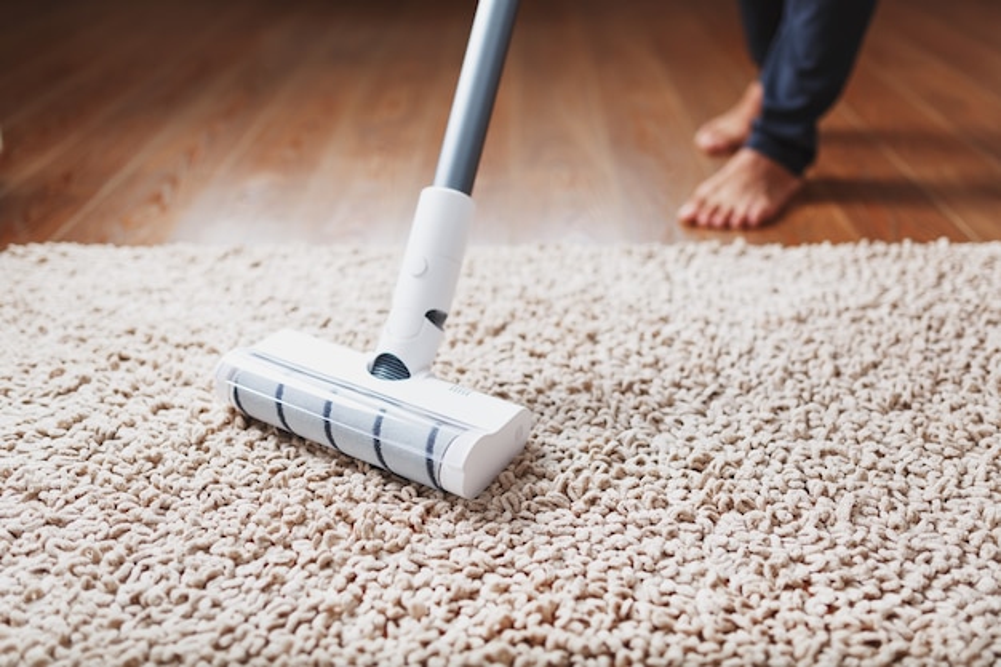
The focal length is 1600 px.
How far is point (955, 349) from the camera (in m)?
1.399
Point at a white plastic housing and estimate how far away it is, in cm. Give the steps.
Location: (376, 411)
Edges: (219, 363), (517, 453)
Apparent size = sqrt((517 - 219)**2 + (453 - 363)**2) = 311 px
Actual size ~ 23.5 cm
Depth = focal length * actual size / apparent size = 1600 * 23.5 / 311 = 120.9 cm
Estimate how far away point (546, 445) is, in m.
1.267
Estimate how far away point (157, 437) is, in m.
1.265
